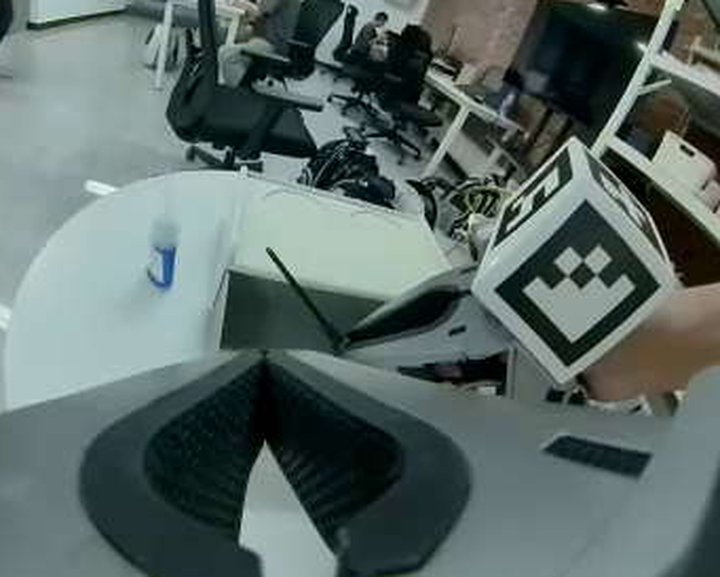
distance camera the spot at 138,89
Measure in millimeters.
~1571 millimeters
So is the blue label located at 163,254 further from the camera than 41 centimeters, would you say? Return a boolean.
false
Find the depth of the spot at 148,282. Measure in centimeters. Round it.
~26 centimeters
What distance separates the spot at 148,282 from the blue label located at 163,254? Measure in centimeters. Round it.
~5 centimeters
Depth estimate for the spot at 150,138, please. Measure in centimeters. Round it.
~134 centimeters
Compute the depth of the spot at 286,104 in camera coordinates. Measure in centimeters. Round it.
~82 centimeters
